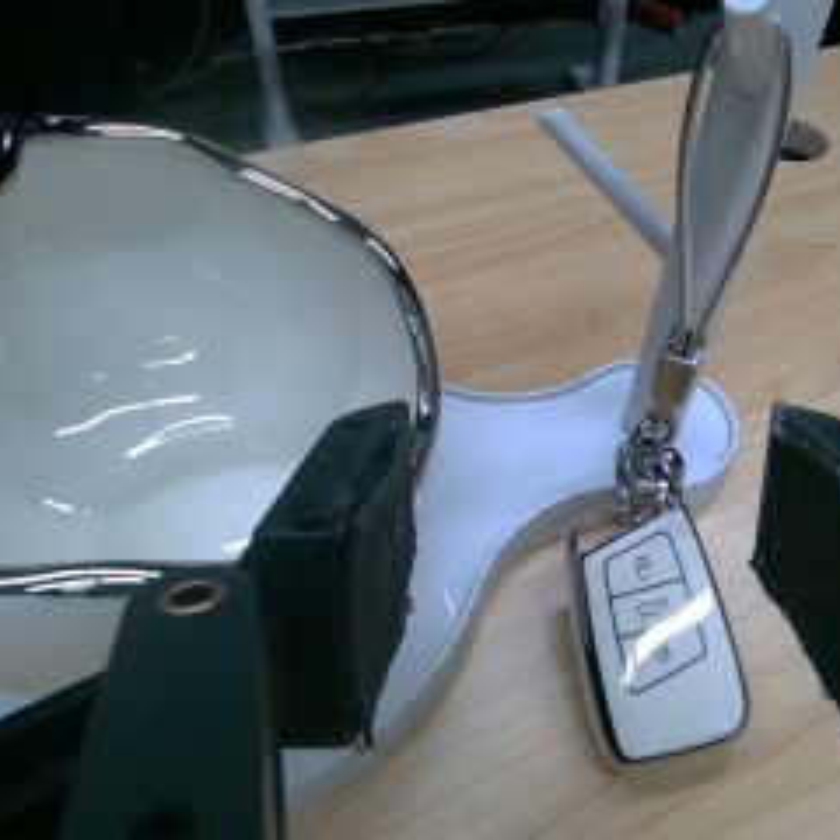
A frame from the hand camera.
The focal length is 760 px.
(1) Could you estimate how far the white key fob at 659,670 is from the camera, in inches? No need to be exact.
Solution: 8
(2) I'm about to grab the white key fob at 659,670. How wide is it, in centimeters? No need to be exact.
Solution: 4
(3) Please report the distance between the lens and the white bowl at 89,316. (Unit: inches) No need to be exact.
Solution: 8
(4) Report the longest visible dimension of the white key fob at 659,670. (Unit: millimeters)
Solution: 56
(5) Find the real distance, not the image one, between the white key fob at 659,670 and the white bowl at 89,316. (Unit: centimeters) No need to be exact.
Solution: 18
